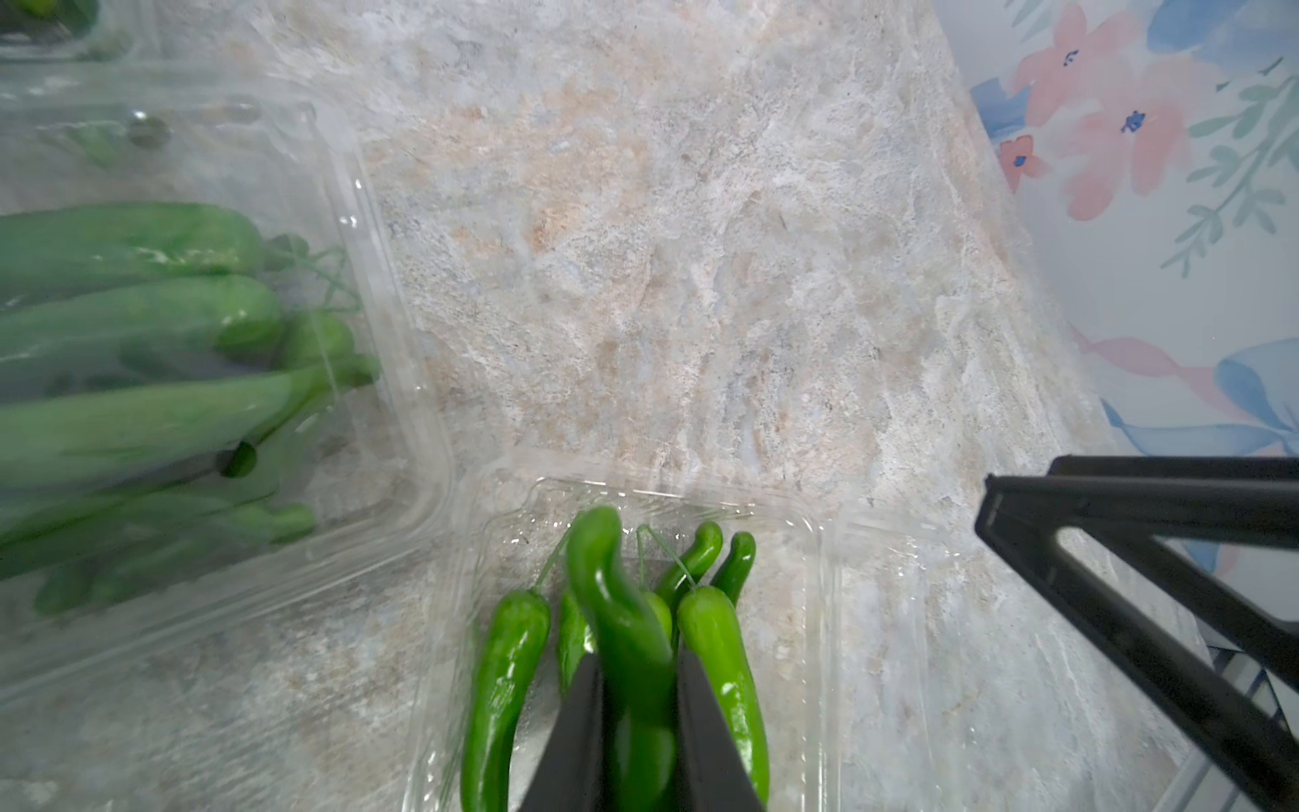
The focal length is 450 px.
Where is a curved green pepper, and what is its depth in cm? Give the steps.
Location: (521, 624)
Endpoints: (474, 695), (522, 707)
Size in pixels = sqrt((522 - 474)^2 + (707 - 695)^2) = 49 px
Real size: about 1.7 cm
Distance from the camera = focal length * real size / size in pixels = 450 * 1.7 / 49 = 15.6 cm
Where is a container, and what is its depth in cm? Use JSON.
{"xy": [245, 145], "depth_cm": 17.3}
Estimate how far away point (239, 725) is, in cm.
14.4
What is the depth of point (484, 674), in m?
0.156
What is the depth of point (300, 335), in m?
0.136
